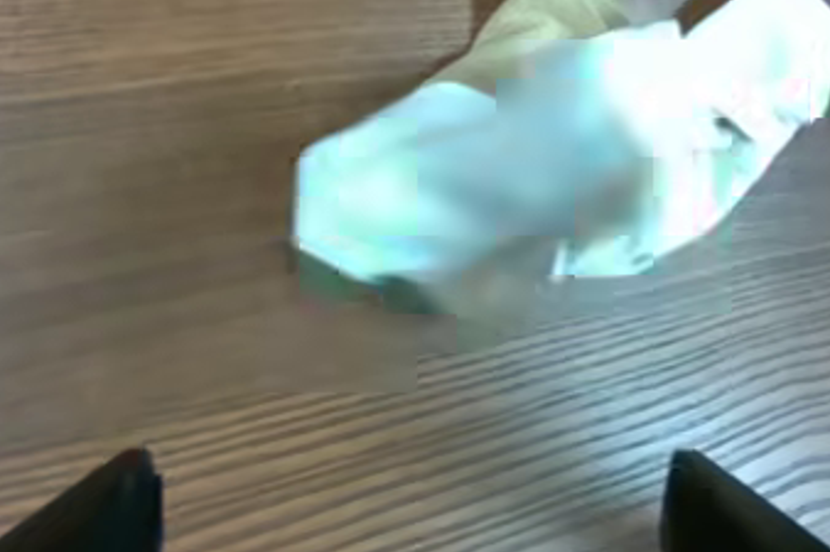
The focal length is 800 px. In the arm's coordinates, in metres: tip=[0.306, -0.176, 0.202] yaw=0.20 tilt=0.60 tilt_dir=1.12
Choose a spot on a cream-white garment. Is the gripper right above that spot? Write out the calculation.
Cream-white garment: pixel (573, 153)
Going straight down, the gripper lands at: (190, 301)
Offset right in the picture ≈ 0.156 m
Offset up in the picture ≈ 0.060 m
Picture right, in the arm's axes = (cos(yaw), sin(yaw)) = (cos(0.20), sin(0.20)) = (0.980, 0.199)
Picture up, in the arm's axes = (-sin(yaw), cos(yaw)) = (-0.199, 0.980)
Move = offset right × picture right + offset up × picture up = 0.156 × (0.980, 0.199) + 0.060 × (-0.199, 0.980) = (0.141, 0.090) m
Goal = tip + move = (0.306, -0.176) + (0.141, 0.090) = (0.447, -0.086) m
Length of the move = √(0.141² + 0.090²) = 0.167 m
Lined up (within 0.02 m)? 0.167 ≥ 0.02, so no
